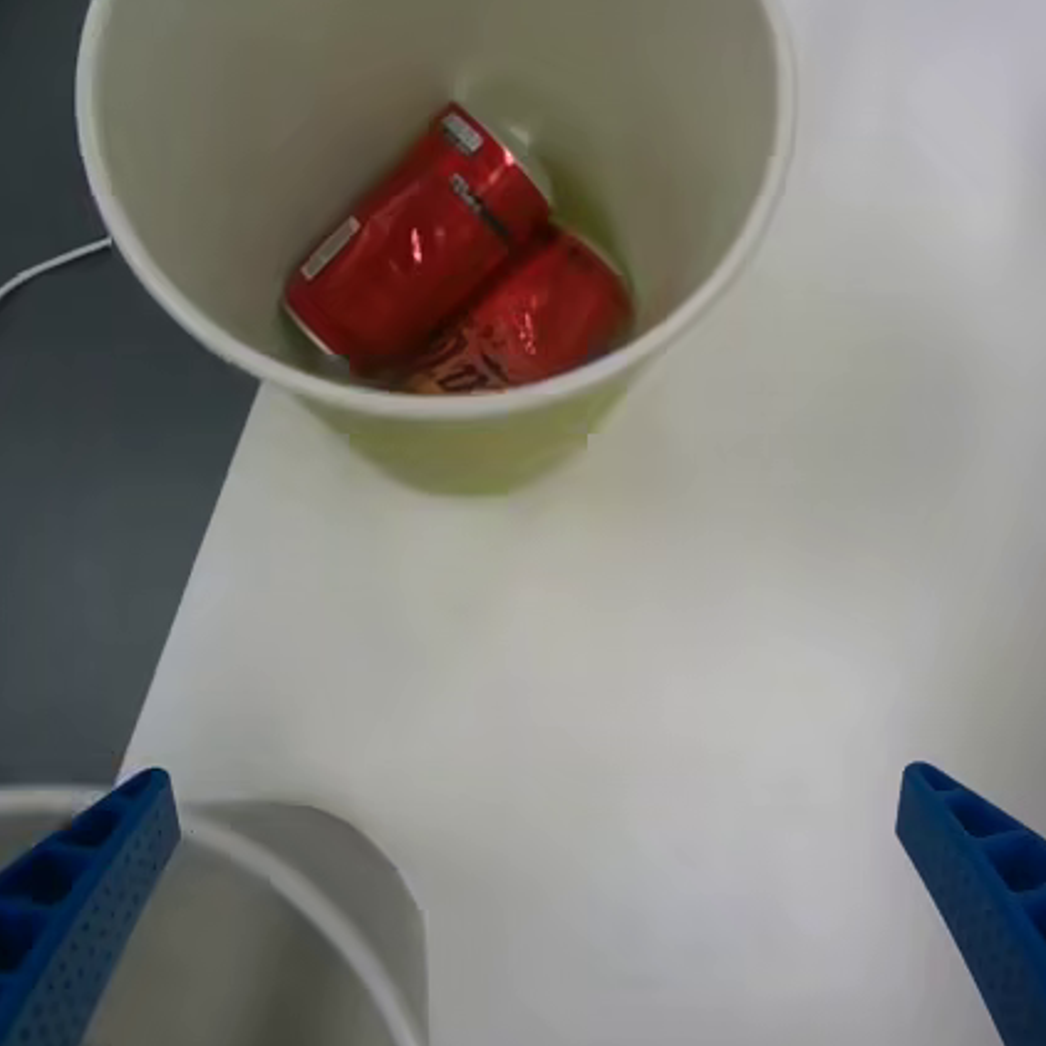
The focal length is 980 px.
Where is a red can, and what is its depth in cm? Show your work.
Location: (454, 206)
Edge pixels: (322, 350), (508, 150)
Size in pixels = √((508 - 322)² + (350 - 150)²) = 273 px
Actual size ≈ 11.6 cm
Distance from the camera = focal length × actual size / size in pixels = 980 × 11.6 / 273 = 41.6 cm
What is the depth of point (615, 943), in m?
0.459
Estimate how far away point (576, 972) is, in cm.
45.5
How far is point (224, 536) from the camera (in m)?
0.491
